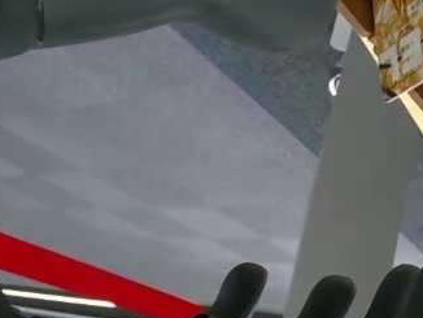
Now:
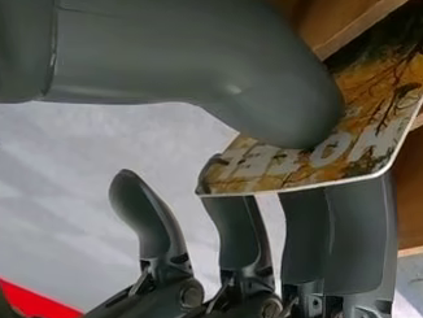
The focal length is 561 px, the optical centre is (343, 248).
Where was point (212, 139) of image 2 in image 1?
[213, 100]
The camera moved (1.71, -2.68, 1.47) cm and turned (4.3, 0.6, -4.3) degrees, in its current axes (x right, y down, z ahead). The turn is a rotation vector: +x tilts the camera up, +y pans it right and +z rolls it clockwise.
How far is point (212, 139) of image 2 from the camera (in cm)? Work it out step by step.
In image 1: (213, 100)
Lens distortion: small
Without the rotation = (213, 100) rotated by (-4.3, -0.6, 4.3) degrees = (219, 135)
Shift in x = 219 − 212 = 7 px, too small to triangulate
Depth by eye ≈ 203.9 cm
